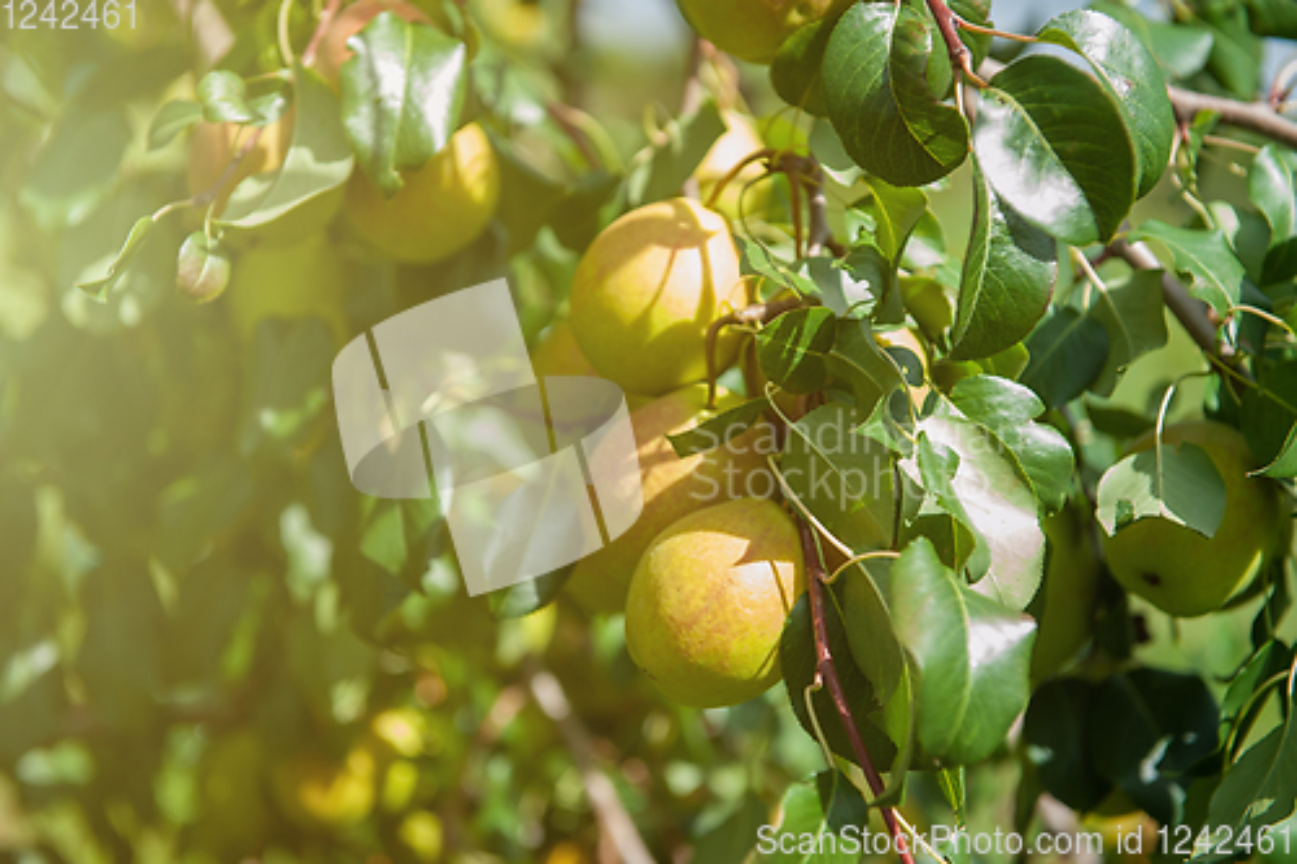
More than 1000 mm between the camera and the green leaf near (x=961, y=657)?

No

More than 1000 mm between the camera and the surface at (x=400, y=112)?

No

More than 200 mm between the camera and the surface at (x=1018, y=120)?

Yes

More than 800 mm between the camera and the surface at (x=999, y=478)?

No

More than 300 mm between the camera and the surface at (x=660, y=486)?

Yes

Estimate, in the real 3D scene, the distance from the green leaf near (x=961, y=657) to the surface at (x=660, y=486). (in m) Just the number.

0.188

